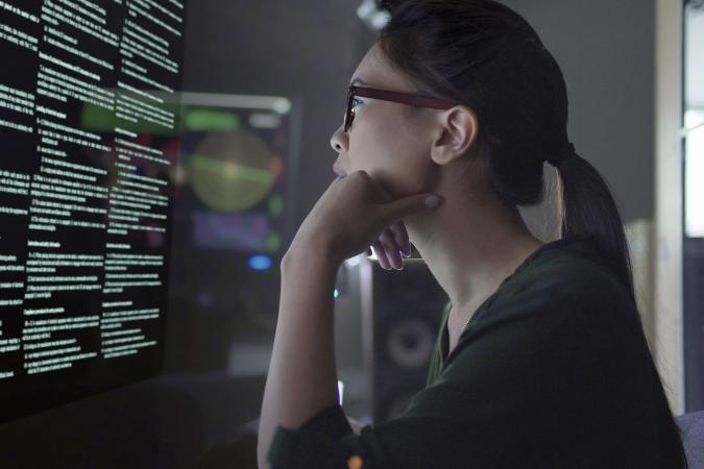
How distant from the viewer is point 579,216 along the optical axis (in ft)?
2.75

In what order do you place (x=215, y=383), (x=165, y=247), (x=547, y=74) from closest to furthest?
(x=547, y=74), (x=165, y=247), (x=215, y=383)

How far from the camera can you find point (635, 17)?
219 centimetres

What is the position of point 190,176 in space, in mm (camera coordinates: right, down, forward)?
(-361, -129, 1316)

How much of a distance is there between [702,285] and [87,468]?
6.48ft

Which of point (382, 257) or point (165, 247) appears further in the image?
point (165, 247)

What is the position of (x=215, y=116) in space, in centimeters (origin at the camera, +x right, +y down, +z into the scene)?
(-32, -28, 138)

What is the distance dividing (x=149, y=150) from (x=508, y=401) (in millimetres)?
864

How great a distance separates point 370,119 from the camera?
0.84 m

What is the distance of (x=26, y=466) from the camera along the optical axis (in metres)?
0.89

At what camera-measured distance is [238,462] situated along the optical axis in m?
1.33

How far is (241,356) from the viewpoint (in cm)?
149

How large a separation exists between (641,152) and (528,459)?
6.22 feet

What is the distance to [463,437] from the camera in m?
0.54

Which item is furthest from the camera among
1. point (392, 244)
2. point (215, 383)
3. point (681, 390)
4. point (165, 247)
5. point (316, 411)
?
point (681, 390)

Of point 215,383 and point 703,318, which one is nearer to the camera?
point 215,383

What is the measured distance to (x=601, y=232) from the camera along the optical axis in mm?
814

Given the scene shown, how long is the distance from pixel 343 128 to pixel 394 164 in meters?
0.13

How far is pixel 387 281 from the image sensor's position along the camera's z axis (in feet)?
6.07

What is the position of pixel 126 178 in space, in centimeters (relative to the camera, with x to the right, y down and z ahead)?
(-41, -10, 106)

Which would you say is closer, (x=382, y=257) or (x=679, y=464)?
(x=679, y=464)

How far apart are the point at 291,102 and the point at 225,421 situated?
33.3 inches

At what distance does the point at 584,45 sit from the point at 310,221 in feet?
5.85
